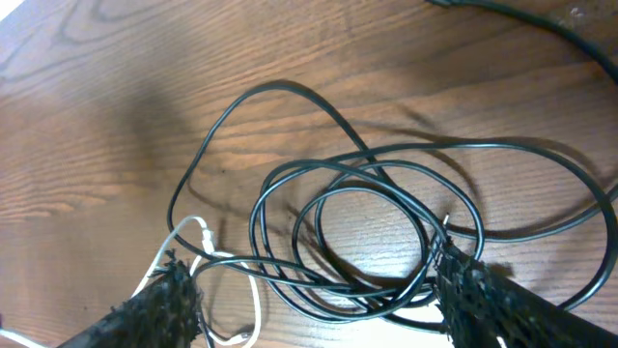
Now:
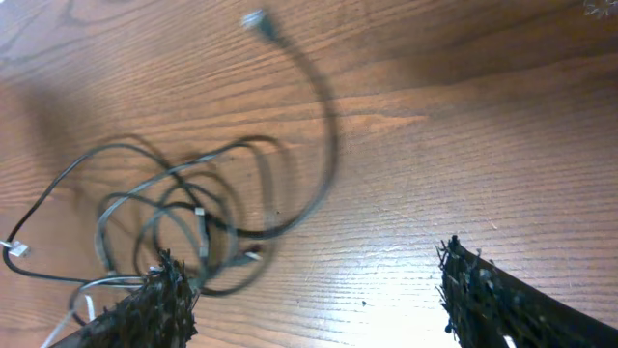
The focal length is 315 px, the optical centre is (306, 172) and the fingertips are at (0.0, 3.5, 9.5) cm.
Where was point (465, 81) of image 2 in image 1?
[445, 91]
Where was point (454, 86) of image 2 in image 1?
[434, 96]
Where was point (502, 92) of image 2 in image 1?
[480, 100]
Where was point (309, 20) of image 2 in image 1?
[294, 36]
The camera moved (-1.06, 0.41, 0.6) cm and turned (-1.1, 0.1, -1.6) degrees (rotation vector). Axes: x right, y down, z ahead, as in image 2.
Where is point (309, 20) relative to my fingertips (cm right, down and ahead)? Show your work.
Same point in image 1: (294, 36)
Lens distortion: small
Corrected for the turn = (294, 36) rotated by (1.1, -0.1, 1.6) degrees = (297, 28)
Disparity in x = 297 - 309 = -12 px
Pixels from centre = 297 - 306 = -9 px
Depth = (focal length * move right - pixels from centre * move ahead) / disparity = (315 * (-1.06) - (-9) * 0.6) / (-12) = (-333.9 - (-5.4)) / (-12) = -328.5 / (-12) = 27.4 cm
Right of the camera = (x - centre x) * depth / focal length = (309 - 306) * 27.4 / 315 = 0.3 cm
Down from the camera = (y - centre y) * depth / focal length = (20 - 172) * 27.4 / 315 = -13.2 cm
Offset = (right, down, depth) - fingertips = (0.3, -13.2, 27.4) - (0.0, 3.5, 9.5) = (0.3, -16.7, 17.9) cm
Would the fingertips close on that exact spot? no
